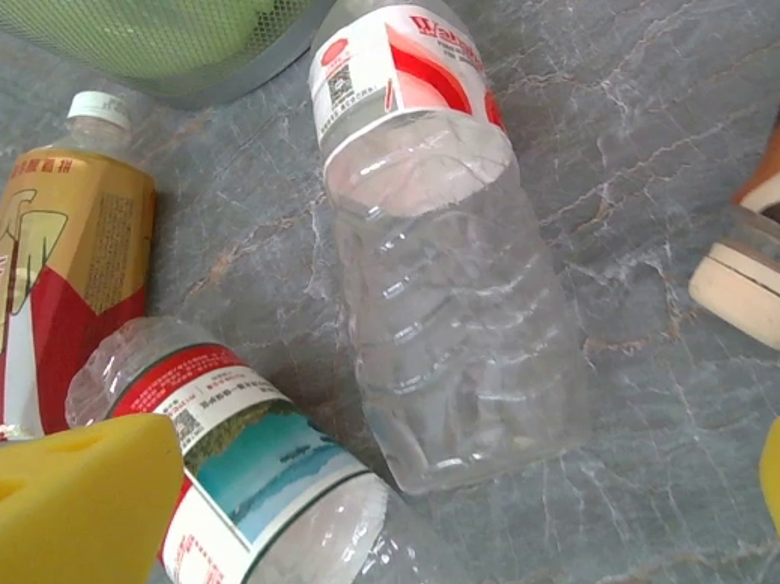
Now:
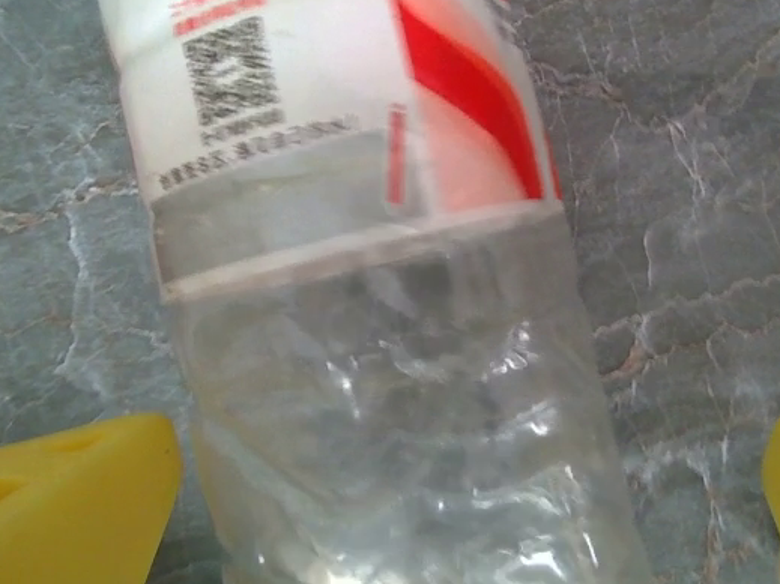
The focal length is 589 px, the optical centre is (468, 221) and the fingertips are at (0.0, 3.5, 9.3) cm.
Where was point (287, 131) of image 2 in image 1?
[355, 96]
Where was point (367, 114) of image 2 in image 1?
[379, 83]
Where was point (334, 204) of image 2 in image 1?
[369, 114]
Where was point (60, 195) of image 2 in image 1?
[308, 204]
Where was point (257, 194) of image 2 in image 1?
[346, 120]
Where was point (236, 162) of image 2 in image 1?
[341, 112]
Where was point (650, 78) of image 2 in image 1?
[587, 64]
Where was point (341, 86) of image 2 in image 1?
[371, 76]
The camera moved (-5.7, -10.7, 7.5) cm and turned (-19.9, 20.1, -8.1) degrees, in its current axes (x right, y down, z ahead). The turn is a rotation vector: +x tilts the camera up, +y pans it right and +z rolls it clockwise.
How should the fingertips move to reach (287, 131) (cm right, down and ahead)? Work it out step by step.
Match in image 1: (355, 96)
Lens distortion: small
Without the rotation = (355, 96) rotated by (19.9, -20.1, 8.1) degrees = (114, -228)
Shift in y = -228 - 131 = -359 px
Pixels from centre = -228 - 221 = -449 px
Depth = (focal length · move down - pixels from centre · move ahead) / shift = (589 · (-10.7) - (-449) · 7.5) / (-359) = (-6302.3 - (-3367.5)) / (-359) = -2934.8 / (-359) = 8.2 cm
Right of the camera = (x - centre x) · depth / focal length = (287 - 468) · 8.2 / 589 = -2.5 cm
Down from the camera = (y - centre y) · depth / focal length = (131 - 221) · 8.2 / 589 = -1.3 cm
Offset = (right, down, depth) - fingertips = (-2.5, -1.3, 8.2) - (0.0, 3.5, 9.3) = (-2.5, -4.8, -1.1) cm
If I closed now, would that point be between the fingertips? no
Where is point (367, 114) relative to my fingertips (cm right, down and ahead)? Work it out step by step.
Match in image 1: (379, 83)
Lens distortion: small
Without the rotation = (379, 83) rotated by (19.9, -20.1, 8.1) degrees = (151, -237)
Shift in y = -237 - 114 = -351 px
Pixels from centre = -237 - 221 = -458 px
Depth = (focal length · move down - pixels from centre · move ahead) / shift = (589 · (-10.7) - (-458) · 7.5) / (-351) = (-6302.3 - (-3435)) / (-351) = -2867.3 / (-351) = 8.2 cm
Right of the camera = (x - centre x) · depth / focal length = (367 - 468) · 8.2 / 589 = -1.4 cm
Down from the camera = (y - centre y) · depth / focal length = (114 - 221) · 8.2 / 589 = -1.5 cm
Offset = (right, down, depth) - fingertips = (-1.4, -1.5, 8.2) - (0.0, 3.5, 9.3) = (-1.4, -5.0, -1.1) cm
If I closed now, would that point be between the fingertips? no
